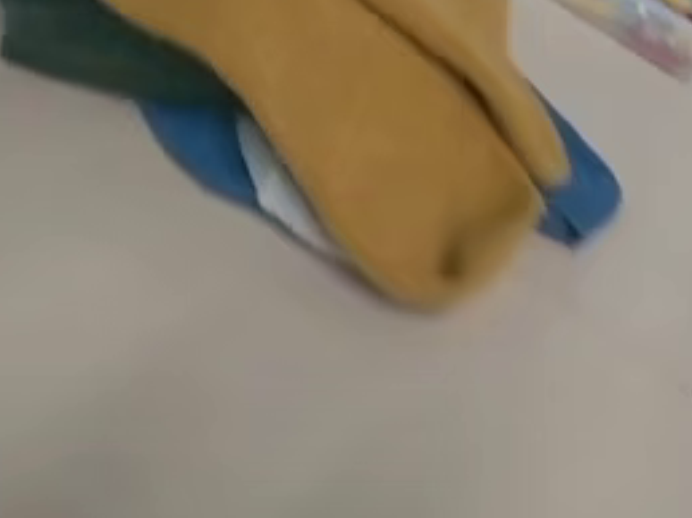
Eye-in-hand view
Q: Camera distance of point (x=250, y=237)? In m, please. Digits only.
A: 0.305
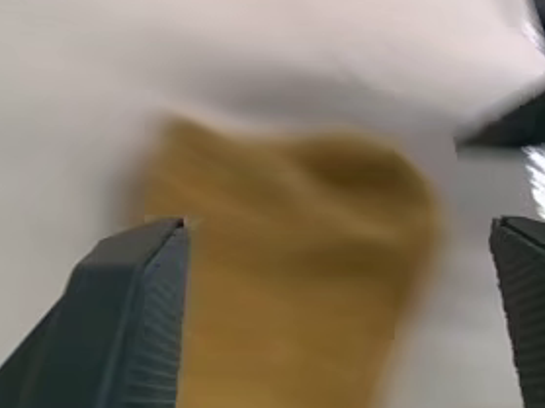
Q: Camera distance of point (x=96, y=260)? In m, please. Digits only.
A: 0.081
